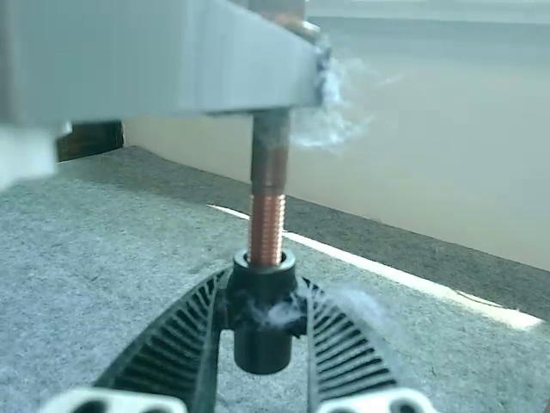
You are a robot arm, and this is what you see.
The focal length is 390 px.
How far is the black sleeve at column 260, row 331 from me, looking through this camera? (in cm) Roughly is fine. 11
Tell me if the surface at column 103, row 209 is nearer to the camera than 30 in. yes
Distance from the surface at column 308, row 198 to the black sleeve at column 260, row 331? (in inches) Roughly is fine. 18
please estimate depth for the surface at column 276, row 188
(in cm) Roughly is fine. 10
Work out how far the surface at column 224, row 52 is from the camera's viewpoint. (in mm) 66
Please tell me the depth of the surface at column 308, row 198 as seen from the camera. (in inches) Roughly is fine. 22
